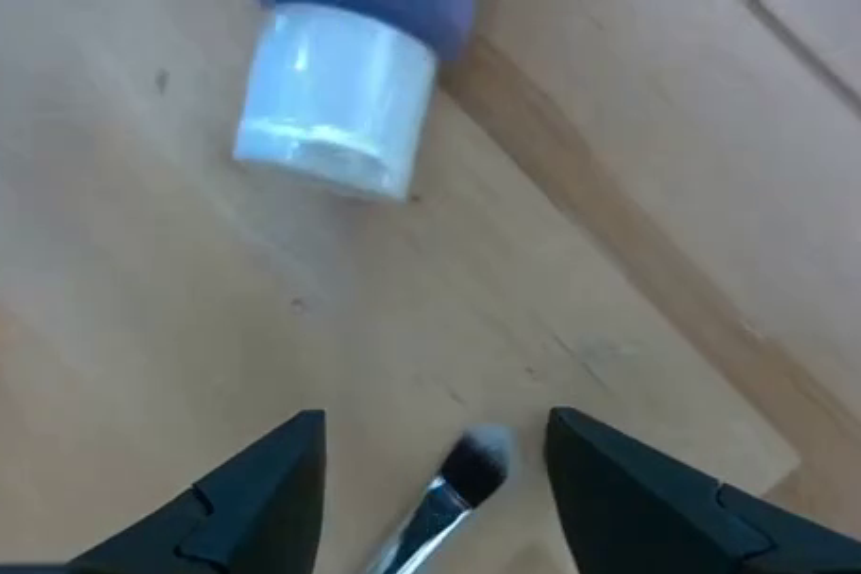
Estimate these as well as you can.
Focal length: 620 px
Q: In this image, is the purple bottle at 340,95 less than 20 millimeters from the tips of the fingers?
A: Nope
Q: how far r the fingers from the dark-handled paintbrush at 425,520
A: 1.8 centimeters
